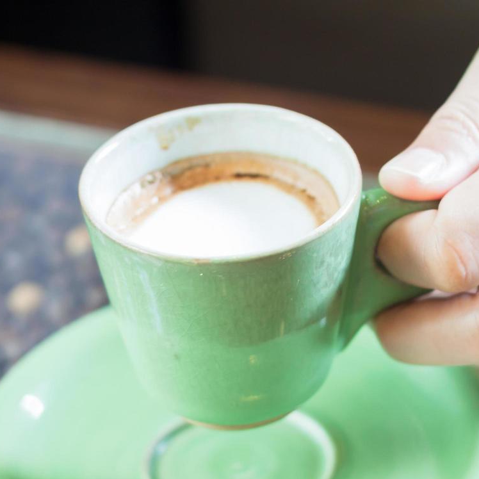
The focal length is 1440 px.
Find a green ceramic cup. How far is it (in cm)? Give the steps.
Position in the image: (243, 298)
Edge pixels: (217, 106), (262, 422)
Size in the image = √((262 - 217)² + (422 - 106)²) = 319 px
True size ≈ 7.1 cm
Distance = focal length · true size / size in the image = 1440 · 7.1 / 319 = 32.1 cm
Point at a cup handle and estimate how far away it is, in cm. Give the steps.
Position in the image: (367, 266)
Edge pixels: (347, 344), (390, 194)
Size in the image = √((390 - 347)² + (344 - 194)²) = 156 px
True size ≈ 3.6 cm
Distance = focal length · true size / size in the image = 1440 · 3.6 / 156 = 33.2 cm
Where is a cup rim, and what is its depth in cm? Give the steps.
Position in the image: (207, 111)
Edge pixels: (77, 182), (360, 176)
Size in the image = √((360 - 77)² + (182 - 176)²) = 283 px
True size ≈ 6.2 cm
Distance = focal length · true size / size in the image = 1440 · 6.2 / 283 = 31.5 cm
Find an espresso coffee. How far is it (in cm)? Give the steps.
Position in the image: (223, 205)
Edge pixels: (107, 216), (335, 196)
Size in the image = √((335 - 107)² + (216 - 196)²) = 229 px
True size ≈ 5.3 cm
Distance = focal length · true size / size in the image = 1440 · 5.3 / 229 = 33.3 cm
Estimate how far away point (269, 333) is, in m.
0.31
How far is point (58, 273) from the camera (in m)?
0.47
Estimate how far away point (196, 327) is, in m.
0.31
